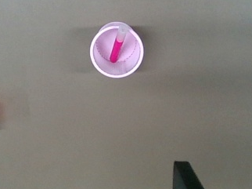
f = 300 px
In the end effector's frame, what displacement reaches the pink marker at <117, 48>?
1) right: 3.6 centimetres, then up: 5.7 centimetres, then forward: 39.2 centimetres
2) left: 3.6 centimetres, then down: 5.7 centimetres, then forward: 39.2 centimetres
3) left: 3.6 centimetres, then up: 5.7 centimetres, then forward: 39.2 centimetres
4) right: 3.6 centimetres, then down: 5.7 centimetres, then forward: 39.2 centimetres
1)
